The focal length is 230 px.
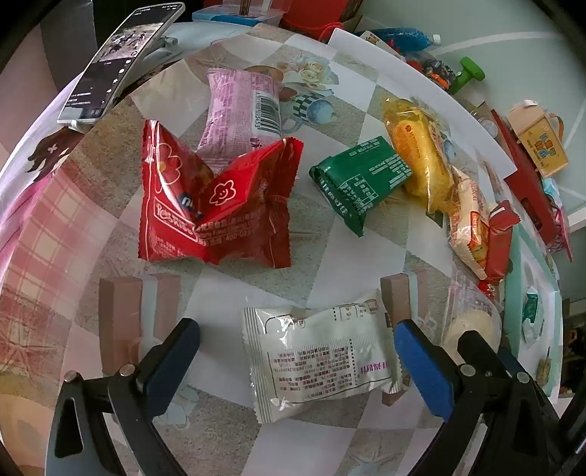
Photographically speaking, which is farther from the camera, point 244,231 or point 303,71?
point 303,71

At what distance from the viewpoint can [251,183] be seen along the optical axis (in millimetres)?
85

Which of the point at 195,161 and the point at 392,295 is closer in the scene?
the point at 195,161

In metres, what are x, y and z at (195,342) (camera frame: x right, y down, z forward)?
(-0.049, 0.051, 0.100)

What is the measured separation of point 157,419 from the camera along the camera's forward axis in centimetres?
8.3

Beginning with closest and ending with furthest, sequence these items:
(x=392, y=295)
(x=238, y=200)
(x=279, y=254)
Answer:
(x=238, y=200) < (x=279, y=254) < (x=392, y=295)

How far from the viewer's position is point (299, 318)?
111 mm

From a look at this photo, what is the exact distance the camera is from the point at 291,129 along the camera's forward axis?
0.17 metres

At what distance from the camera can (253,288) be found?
0.12 metres

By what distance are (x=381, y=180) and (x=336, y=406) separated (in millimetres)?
146

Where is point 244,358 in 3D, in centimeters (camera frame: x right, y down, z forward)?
(-2.6, 6.3, 10.9)

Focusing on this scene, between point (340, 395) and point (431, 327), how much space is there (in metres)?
0.10

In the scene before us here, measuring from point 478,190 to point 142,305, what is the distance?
11.07 inches

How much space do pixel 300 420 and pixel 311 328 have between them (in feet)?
0.20

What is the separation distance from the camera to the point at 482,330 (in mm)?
117

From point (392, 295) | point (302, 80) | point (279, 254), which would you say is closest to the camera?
point (279, 254)

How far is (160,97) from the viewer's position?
126 millimetres

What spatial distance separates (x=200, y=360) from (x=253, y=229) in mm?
75

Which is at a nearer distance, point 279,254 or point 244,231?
point 244,231

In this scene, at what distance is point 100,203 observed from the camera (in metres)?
0.10

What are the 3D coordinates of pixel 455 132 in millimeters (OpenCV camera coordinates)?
(234, -159, 252)

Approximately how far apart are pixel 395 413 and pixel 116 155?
251mm

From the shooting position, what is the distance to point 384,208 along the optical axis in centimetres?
16.8
